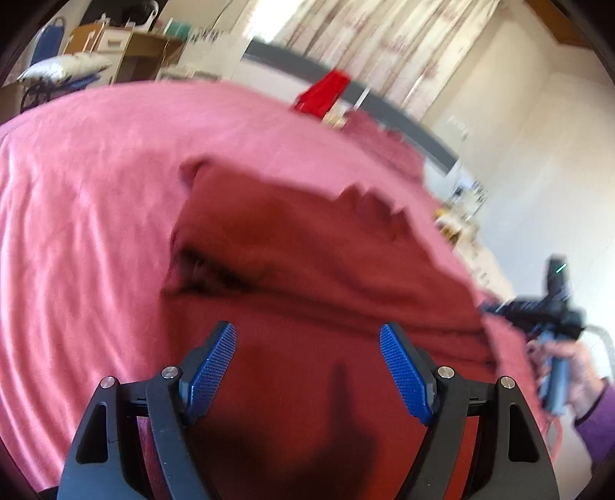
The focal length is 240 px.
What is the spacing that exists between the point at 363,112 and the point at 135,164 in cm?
171.9

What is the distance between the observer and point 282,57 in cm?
128.1

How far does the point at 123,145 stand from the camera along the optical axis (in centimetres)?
19.6

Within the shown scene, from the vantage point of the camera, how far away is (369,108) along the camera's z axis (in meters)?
1.471

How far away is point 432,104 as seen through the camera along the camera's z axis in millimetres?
1445

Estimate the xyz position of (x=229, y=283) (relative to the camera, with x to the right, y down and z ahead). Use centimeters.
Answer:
(-5.2, 1.5, 15.3)

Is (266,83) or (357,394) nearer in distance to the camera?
(357,394)

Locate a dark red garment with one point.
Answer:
(307, 246)

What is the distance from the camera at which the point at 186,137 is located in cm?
28.0

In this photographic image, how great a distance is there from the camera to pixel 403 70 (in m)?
1.269

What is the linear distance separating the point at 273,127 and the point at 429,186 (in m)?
1.647

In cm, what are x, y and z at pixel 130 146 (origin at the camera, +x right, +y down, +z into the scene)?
(-21.1, -13.7, 20.1)

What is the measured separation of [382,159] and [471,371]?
1.367 metres

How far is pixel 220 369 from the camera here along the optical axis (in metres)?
0.087

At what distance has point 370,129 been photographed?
4.724 feet

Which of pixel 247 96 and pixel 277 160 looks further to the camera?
pixel 247 96

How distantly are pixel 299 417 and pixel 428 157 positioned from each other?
2.033 m

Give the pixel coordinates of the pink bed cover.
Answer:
[84, 184]

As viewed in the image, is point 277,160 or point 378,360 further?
point 277,160
